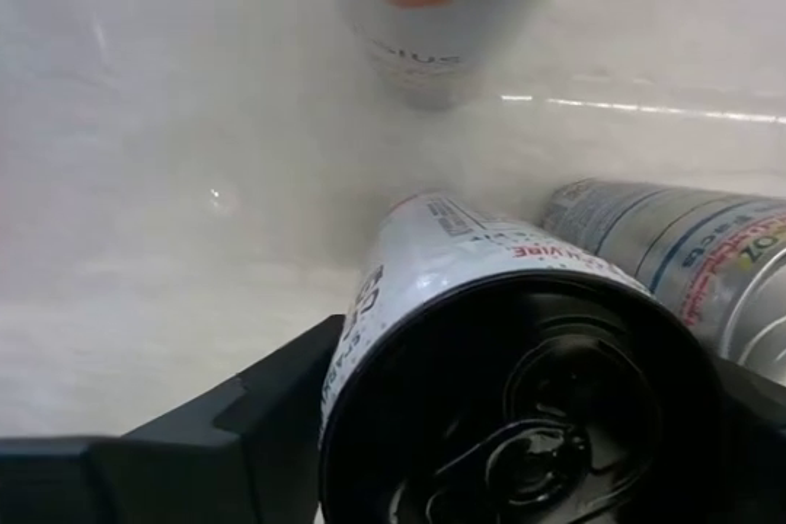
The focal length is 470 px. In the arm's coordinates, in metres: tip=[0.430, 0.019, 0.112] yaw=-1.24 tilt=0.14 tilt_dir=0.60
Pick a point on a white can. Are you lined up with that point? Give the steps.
White can: pixel (520, 393)
Going straight down, the gripper lands at: (493, 341)
Gap right in the picture ≈ 0.002 m
Gap up in the picture ≈ 0.009 m (measured parallel to the ground, though from here the point appears below the landing spot)
Picture right, in the arm's axes = (cos(yaw), sin(yaw)) = (cos(-1.24), sin(-1.24)) = (0.325, -0.946)
Picture up, in the arm's axes = (-sin(yaw), cos(yaw)) = (0.946, 0.325)
Move = gap right · picture right + gap up · picture up = 0.002 · (0.325, -0.946) + 0.009 · (0.946, 0.325) = (0.009, 0.001) m
New position = tip + move = (0.430, 0.019) + (0.009, 0.001) = (0.439, 0.020) m
Distance to move = √(0.009² + 0.001²) = 0.009 m
Lined up (within 0.02 m)? 0.009 < 0.02, so yes
